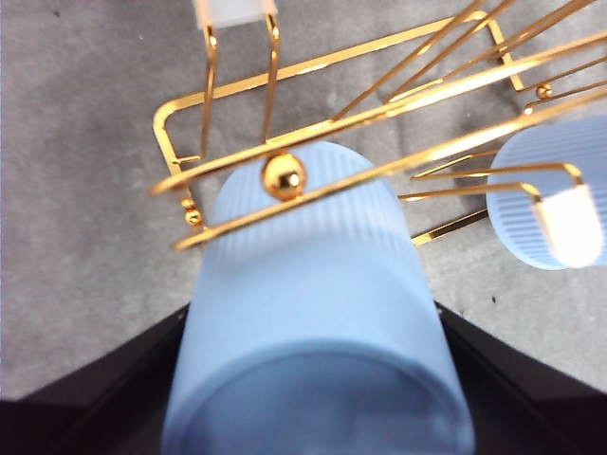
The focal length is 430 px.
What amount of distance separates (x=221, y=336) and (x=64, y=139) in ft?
0.694

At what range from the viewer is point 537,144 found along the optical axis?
22.7 centimetres

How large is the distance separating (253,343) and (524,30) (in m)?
0.320

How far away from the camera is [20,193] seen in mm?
234

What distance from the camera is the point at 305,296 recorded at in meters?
0.079

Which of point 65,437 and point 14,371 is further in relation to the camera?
point 14,371

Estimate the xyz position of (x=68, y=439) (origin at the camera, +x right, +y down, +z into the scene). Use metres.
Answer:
(-0.040, 0.035, 0.071)

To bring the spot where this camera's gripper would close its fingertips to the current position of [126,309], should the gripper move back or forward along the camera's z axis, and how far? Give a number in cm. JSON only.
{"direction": "forward", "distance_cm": 11.2}

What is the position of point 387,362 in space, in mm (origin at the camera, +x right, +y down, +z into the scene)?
(13, 23, 73)

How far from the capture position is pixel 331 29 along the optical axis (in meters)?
0.273

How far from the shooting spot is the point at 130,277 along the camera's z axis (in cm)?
24.5

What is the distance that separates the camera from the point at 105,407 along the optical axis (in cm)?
8.1

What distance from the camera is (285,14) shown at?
0.267 meters

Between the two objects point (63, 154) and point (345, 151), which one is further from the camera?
point (63, 154)

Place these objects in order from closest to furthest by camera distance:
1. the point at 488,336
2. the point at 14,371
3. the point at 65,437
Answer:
the point at 65,437 → the point at 488,336 → the point at 14,371

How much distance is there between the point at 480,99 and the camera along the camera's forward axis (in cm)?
29.4

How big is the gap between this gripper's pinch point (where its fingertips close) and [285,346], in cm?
6.1

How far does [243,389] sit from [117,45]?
0.237 metres

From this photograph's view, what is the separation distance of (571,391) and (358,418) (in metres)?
0.038

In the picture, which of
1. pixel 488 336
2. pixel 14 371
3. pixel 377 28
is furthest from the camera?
pixel 377 28

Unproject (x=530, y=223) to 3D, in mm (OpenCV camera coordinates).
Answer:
(114, -3, 224)

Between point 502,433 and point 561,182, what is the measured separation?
0.153m

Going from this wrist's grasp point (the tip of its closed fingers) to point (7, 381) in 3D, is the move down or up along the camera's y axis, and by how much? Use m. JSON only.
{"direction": "down", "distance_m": 0.056}

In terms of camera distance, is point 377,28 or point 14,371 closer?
point 14,371

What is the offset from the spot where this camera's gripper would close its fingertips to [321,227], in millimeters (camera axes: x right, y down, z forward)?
(3, -27, -39)

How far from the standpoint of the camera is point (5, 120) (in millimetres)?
232

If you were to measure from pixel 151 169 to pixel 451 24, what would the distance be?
6.91 inches
